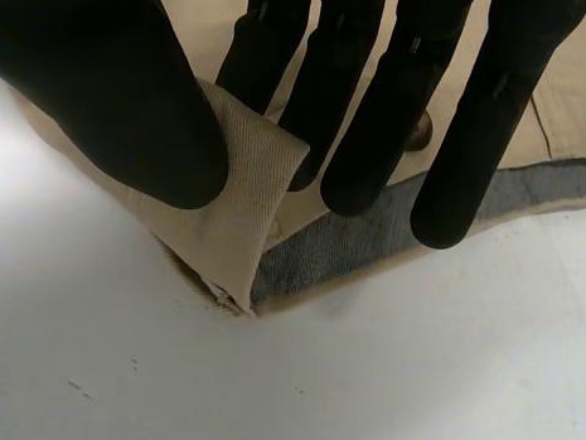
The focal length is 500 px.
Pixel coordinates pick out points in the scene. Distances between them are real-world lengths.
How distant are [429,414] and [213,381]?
0.084m

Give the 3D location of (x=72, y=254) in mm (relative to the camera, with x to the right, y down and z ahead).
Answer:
(-79, 12, 175)

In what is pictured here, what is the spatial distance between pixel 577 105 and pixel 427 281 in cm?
13.6

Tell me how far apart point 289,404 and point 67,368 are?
79 mm

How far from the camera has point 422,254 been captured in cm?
20.4

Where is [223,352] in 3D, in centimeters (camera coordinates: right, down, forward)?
(-2.5, 4.8, 17.9)

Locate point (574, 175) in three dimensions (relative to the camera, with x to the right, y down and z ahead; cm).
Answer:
(13.5, -2.1, 23.9)

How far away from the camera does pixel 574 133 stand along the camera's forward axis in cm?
24.9

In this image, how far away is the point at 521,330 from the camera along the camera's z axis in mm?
208

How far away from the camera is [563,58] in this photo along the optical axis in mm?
266

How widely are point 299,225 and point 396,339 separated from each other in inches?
2.31

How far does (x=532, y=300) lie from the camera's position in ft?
0.697

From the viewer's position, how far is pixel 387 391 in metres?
0.189

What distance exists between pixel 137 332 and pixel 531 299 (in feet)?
0.530

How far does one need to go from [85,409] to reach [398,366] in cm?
11.5

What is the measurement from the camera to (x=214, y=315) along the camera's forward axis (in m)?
0.181

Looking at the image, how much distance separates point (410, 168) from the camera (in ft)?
0.694

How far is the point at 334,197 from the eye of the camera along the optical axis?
13.4cm
